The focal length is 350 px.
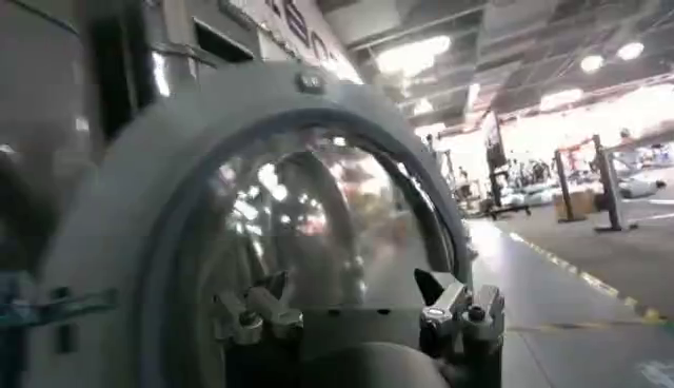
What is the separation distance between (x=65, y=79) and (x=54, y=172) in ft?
0.30

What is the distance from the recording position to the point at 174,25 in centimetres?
46.1

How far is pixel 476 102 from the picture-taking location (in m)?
6.76

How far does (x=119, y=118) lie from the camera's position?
392 mm

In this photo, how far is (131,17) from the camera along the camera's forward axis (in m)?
0.42

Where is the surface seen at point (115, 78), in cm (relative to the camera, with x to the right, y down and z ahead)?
(-25.3, -13.3, 39.7)

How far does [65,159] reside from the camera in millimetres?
309

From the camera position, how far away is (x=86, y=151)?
0.33m

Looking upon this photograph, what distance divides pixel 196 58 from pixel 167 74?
2.37 inches

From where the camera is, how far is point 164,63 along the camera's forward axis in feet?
1.47

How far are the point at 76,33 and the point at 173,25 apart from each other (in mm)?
144

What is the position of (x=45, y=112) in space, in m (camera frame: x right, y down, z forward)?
(-0.252, -0.071, 0.300)

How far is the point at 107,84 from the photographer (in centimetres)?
38.2

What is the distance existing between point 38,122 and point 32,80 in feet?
0.12

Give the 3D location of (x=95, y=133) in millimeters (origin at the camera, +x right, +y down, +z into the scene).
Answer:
(-239, -61, 344)

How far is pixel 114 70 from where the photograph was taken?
0.40 meters
